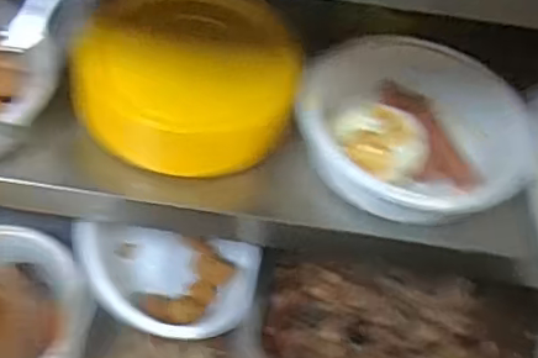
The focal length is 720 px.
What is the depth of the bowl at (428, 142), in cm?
58.3
